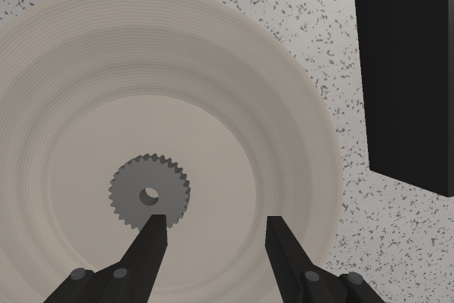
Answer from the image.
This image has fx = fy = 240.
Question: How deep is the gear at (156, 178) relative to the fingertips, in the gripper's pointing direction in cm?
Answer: approx. 2 centimeters

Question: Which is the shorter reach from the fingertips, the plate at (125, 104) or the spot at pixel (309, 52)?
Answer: the plate at (125, 104)

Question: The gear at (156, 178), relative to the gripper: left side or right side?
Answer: left

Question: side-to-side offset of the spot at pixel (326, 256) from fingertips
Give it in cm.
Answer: right by 8 centimeters

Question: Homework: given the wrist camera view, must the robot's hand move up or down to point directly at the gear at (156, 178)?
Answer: up

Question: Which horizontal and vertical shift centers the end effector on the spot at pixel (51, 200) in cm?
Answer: left by 12 centimeters, up by 0 centimeters

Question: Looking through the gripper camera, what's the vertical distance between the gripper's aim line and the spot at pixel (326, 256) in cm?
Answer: down by 3 centimeters

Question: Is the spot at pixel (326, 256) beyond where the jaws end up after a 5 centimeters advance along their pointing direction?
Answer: no

